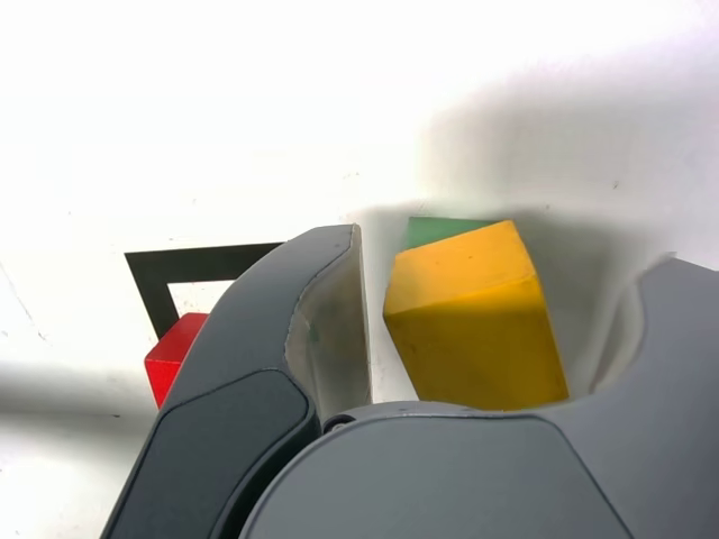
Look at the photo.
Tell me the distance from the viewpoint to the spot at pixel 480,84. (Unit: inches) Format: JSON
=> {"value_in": 6.3}
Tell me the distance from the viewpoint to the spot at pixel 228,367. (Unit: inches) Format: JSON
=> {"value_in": 3.0}
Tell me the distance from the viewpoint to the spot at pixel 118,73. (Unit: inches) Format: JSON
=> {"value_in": 7.1}
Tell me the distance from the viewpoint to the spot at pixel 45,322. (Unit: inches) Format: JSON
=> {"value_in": 9.9}
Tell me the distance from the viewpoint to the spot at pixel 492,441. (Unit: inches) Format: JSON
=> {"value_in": 2.2}
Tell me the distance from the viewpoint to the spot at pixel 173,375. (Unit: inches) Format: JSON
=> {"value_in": 7.7}
